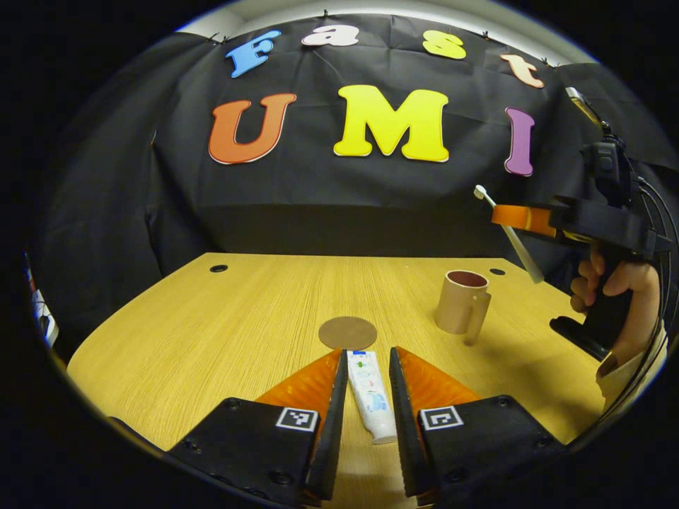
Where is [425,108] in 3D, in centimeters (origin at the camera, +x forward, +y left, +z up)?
(52.1, -24.2, 51.6)

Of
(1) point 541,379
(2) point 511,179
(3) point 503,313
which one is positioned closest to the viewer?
(1) point 541,379

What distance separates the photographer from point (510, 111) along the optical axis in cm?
46.3

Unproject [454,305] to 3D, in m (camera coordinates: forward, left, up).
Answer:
(0.293, -0.167, -0.086)

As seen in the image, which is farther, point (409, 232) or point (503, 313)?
point (409, 232)

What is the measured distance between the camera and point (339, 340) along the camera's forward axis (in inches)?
11.98

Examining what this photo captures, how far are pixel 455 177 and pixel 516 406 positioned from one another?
2.269 ft

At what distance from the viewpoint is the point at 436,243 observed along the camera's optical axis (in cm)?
65.4

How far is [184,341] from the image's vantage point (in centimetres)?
26.9

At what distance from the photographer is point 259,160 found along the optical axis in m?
0.58

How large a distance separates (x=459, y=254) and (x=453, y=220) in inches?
5.36

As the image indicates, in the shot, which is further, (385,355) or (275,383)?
(385,355)

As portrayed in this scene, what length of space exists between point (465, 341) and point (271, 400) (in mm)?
308

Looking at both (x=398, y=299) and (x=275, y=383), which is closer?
(x=275, y=383)

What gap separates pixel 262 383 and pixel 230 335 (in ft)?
0.39

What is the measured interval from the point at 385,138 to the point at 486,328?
59.4cm

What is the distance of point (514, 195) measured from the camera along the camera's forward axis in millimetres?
565

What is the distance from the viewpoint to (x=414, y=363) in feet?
0.36

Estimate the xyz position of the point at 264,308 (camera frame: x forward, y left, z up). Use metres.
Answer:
(0.386, 0.139, -0.109)

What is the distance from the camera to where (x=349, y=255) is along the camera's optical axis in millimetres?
674

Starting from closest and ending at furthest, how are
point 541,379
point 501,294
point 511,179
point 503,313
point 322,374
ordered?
point 322,374 → point 541,379 → point 503,313 → point 501,294 → point 511,179

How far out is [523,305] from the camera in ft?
1.16

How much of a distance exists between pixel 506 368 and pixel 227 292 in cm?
52.4
